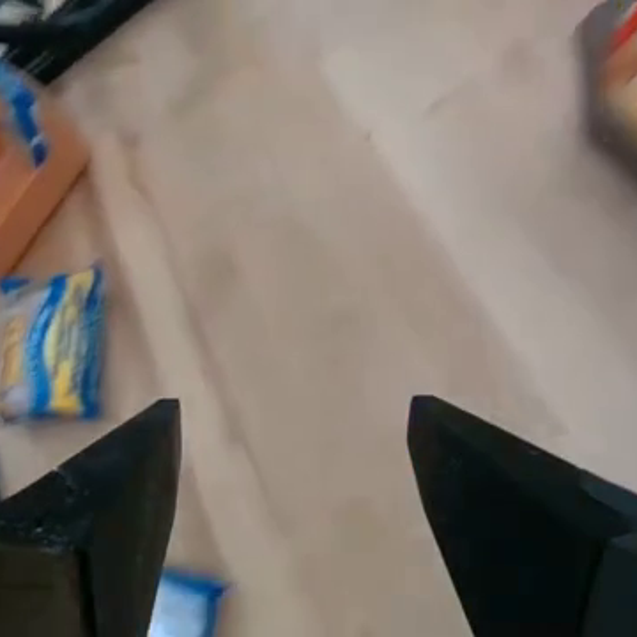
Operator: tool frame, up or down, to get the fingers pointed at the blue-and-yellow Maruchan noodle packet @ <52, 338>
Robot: down
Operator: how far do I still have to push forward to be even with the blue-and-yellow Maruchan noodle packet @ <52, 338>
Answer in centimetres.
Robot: 35.6 centimetres
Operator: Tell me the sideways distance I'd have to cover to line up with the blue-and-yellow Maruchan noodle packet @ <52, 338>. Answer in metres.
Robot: left 0.168 metres
